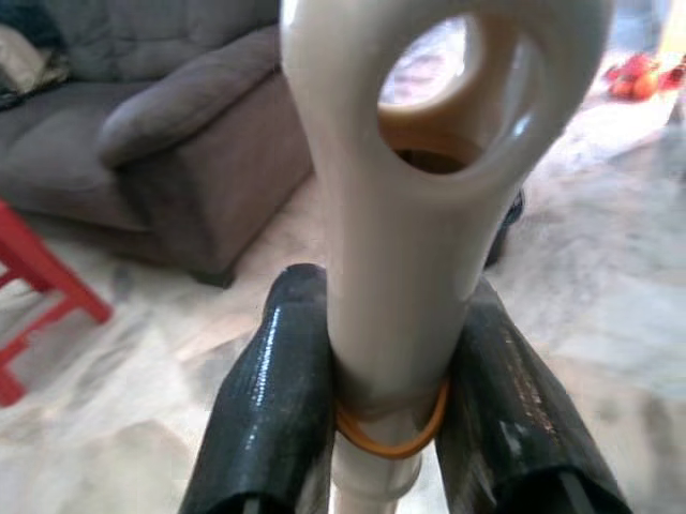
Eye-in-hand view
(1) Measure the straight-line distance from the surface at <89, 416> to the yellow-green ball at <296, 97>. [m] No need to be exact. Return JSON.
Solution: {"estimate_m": null}
